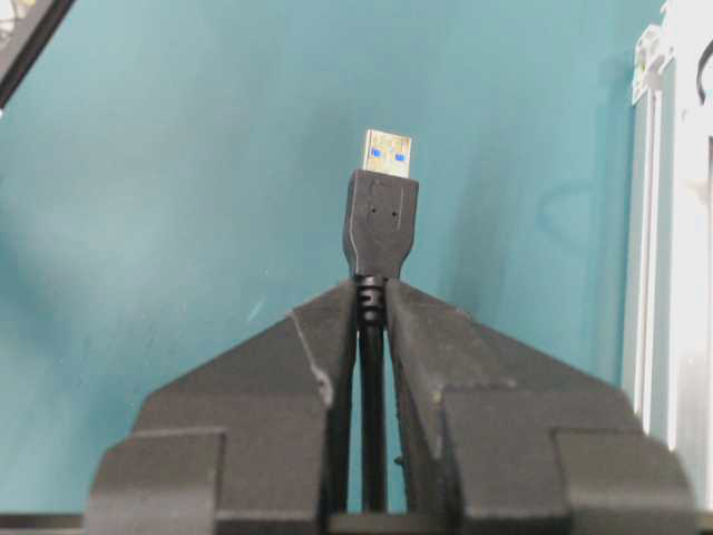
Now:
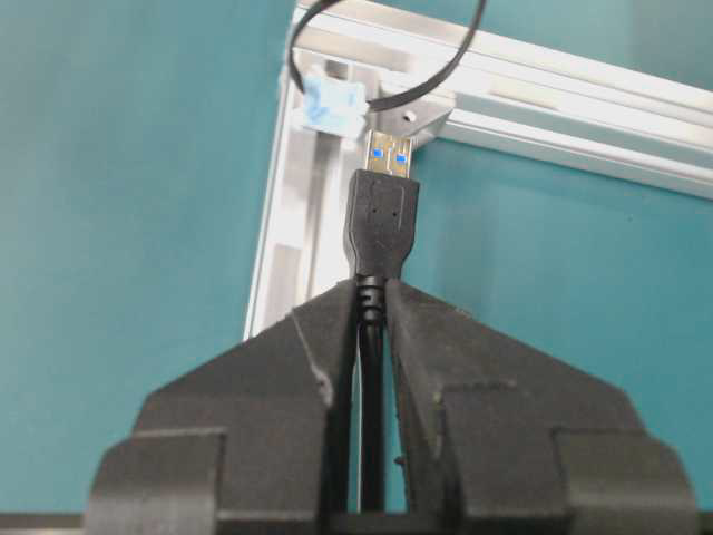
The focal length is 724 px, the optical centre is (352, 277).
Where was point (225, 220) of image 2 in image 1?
[595, 221]
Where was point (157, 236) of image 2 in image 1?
[535, 234]
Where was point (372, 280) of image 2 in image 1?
moved
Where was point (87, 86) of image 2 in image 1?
[461, 88]
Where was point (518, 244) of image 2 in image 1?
out of view
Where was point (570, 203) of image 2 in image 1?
out of view
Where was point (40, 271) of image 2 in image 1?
[437, 261]
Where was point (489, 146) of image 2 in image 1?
out of view
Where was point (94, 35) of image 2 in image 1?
[462, 40]
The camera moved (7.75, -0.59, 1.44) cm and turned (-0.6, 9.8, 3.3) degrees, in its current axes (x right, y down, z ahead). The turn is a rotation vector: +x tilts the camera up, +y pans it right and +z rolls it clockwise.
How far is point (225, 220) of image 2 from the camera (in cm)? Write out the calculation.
In image 1: (595, 221)
Lens distortion: small
With the camera's turn undone = (595, 221) rotated by (0.6, -9.8, -3.3) degrees = (460, 206)
Disparity in x = 460 - 225 = 235 px
Pixels from centre = 460 - 352 = 108 px
Depth = (focal length * move right - pixels from centre * move ahead) / disparity = (724 * 7.75 - 108 * 1.44) / 235 = (5611 - 155.52) / 235 = 5455.48 / 235 = 23.2 cm
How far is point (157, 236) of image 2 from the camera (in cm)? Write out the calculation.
In image 1: (535, 234)
Lens distortion: small
With the camera's turn undone = (535, 234) rotated by (0.6, -9.8, -3.3) degrees = (405, 221)
Disparity in x = 405 - 157 = 248 px
Pixels from centre = 405 - 352 = 53 px
Depth = (focal length * move right - pixels from centre * move ahead) / disparity = (724 * 7.75 - 53 * 1.44) / 248 = (5611 - 76.32) / 248 = 5534.68 / 248 = 22.3 cm
